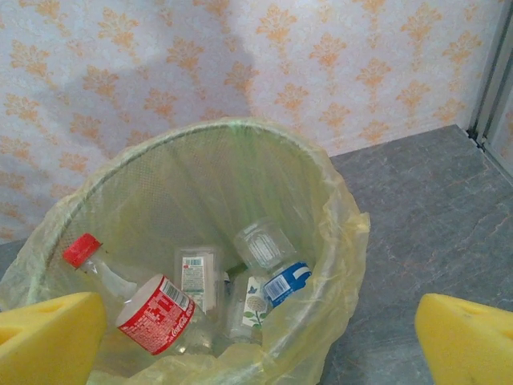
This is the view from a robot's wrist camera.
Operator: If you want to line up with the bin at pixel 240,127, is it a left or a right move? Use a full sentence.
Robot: Measured against the claw, the bin at pixel 240,127 lies left.
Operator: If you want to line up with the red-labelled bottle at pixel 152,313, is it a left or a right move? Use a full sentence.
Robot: Measured against the claw, the red-labelled bottle at pixel 152,313 lies left.
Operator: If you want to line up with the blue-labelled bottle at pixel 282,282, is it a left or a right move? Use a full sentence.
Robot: Measured against the claw, the blue-labelled bottle at pixel 282,282 lies right.
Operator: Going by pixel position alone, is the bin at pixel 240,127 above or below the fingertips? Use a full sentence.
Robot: The bin at pixel 240,127 appears above the fingertips in the 2D image.
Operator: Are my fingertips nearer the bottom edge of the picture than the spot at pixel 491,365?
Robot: No.
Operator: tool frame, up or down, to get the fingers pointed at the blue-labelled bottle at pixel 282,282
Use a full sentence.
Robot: In the gripper's frame, pointing straight at the blue-labelled bottle at pixel 282,282 requires the gripper to move down.
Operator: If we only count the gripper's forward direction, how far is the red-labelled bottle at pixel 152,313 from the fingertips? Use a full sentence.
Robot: Looking down the gripper's axis, the fingertips are behind the red-labelled bottle at pixel 152,313 by 0.137 metres.
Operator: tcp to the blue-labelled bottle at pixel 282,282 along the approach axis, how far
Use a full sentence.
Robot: Counting only the direction the gripper points, the blue-labelled bottle at pixel 282,282 is ahead of the jaw tips by 0.212 metres.
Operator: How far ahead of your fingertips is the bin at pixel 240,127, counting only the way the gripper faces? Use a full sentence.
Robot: In the pointing direction, the distance still to close between the jaws and the bin at pixel 240,127 is 0.252 metres.
